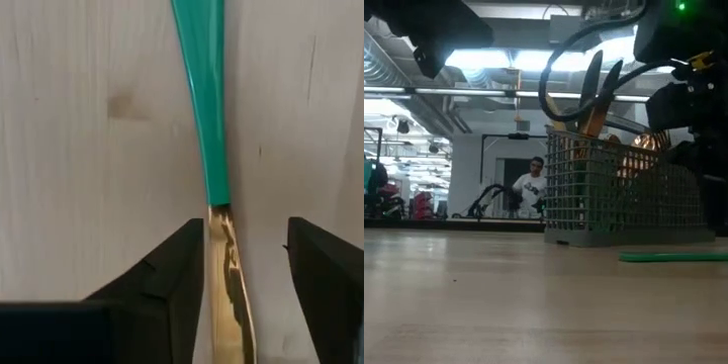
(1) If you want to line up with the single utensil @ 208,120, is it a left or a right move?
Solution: left
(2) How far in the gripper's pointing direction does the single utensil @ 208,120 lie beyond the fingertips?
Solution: 28 mm
